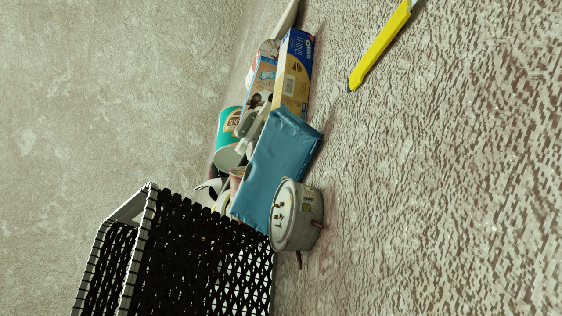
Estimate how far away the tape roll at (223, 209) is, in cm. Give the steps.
Opposite edges: (227, 189), (237, 225)
Actual size across the line of sight ≈ 7.7 cm
Size in the image = √((237 - 227)² + (225 - 189)²) = 37 px
Focal length ≈ 400 px
Distance from the camera = focal length · actual size / size in the image = 400 · 7.7 / 37 = 83.2 cm
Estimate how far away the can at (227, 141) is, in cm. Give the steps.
Opposite edges: (228, 106), (226, 174)
Actual size across the line of sight ≈ 16.5 cm
Size in the image = √((228 - 226)² + (174 - 106)²) = 68 px
Distance from the camera = focal length · actual size / size in the image = 400 · 16.5 / 68 = 97.1 cm
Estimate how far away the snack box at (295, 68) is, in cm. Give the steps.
Opposite edges: (300, 30), (289, 110)
Actual size across the line of sight ≈ 15.2 cm
Size in the image = √((300 - 289)² + (110 - 30)²) = 81 px
Distance from the camera = focal length · actual size / size in the image = 400 · 15.2 / 81 = 75.1 cm
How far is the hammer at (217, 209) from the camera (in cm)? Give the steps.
Opposite edges: (158, 196), (246, 159)
Actual size across the line of sight ≈ 20.6 cm
Size in the image = √((246 - 158)² + (196 - 159)²) = 95 px
Distance from the camera = focal length · actual size / size in the image = 400 · 20.6 / 95 = 86.7 cm
